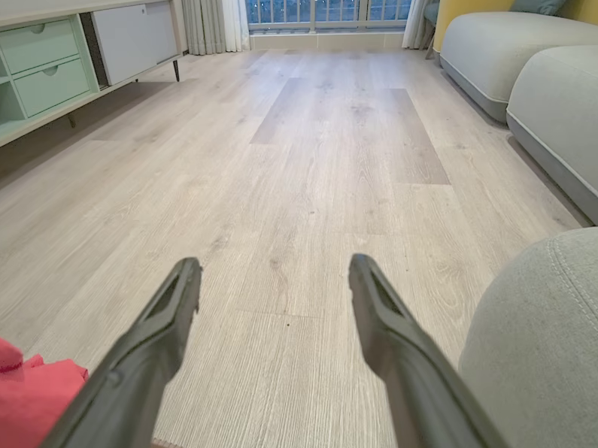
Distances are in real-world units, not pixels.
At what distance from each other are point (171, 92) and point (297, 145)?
1.234m

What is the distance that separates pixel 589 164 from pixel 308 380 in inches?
34.88

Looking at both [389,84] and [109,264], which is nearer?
[109,264]

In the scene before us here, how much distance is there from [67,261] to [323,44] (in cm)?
319.6

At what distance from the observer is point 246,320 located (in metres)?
0.767

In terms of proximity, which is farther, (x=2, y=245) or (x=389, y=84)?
(x=389, y=84)

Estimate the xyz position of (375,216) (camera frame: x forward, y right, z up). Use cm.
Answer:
(108.0, 21.5, 2.0)

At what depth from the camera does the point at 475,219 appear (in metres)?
1.054

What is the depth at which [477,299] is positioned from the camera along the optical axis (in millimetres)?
804

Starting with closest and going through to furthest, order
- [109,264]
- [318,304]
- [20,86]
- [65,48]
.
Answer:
[318,304]
[109,264]
[20,86]
[65,48]

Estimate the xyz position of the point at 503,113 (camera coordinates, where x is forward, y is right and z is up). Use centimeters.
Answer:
(158.8, 84.7, 46.1)

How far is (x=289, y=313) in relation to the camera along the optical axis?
2.562 ft

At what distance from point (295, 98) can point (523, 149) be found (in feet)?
3.835

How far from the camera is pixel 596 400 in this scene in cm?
27.8

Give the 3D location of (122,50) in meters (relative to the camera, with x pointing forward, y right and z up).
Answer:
(1.782, -0.893, 0.877)

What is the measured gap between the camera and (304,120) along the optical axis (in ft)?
5.917

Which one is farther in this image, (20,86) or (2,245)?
(20,86)

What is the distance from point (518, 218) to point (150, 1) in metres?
2.152

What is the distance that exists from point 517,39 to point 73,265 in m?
1.768

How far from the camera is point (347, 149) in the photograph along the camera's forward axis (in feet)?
4.872

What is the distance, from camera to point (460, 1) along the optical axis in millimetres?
2423

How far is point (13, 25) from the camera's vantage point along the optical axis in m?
1.165

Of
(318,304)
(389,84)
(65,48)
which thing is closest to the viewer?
(318,304)
